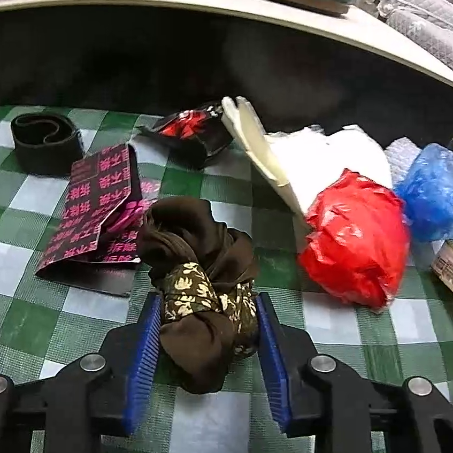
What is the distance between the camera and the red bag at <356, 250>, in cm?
14.6 cm or so.
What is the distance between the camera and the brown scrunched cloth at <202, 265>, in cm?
11.2 cm or so.
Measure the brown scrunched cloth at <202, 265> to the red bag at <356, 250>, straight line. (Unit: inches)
Estimated: 3.1 in.
